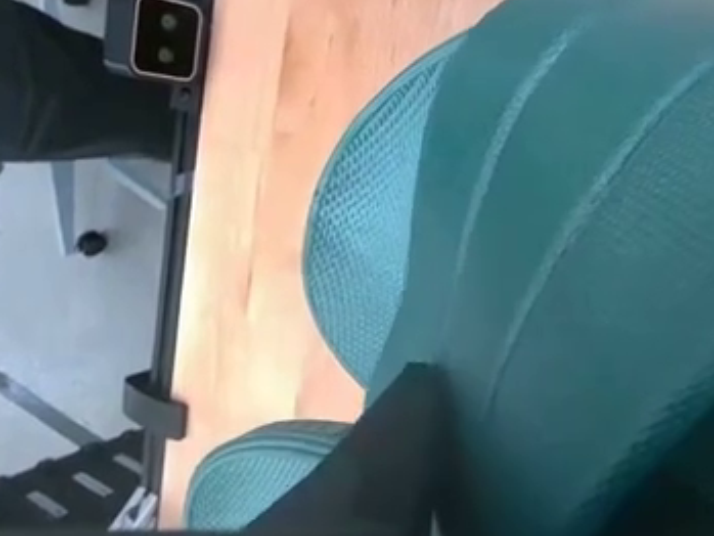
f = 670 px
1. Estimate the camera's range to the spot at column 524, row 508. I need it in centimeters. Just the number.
7.8
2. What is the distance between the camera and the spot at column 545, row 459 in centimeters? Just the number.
7.3
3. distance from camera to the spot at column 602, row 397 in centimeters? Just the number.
6.7
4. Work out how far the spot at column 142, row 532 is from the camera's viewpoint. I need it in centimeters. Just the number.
3.6
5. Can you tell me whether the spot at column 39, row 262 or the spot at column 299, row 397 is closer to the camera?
spot at column 299, row 397
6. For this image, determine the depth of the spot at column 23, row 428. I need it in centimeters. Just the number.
213.1
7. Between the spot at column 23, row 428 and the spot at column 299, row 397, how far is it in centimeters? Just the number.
204.3
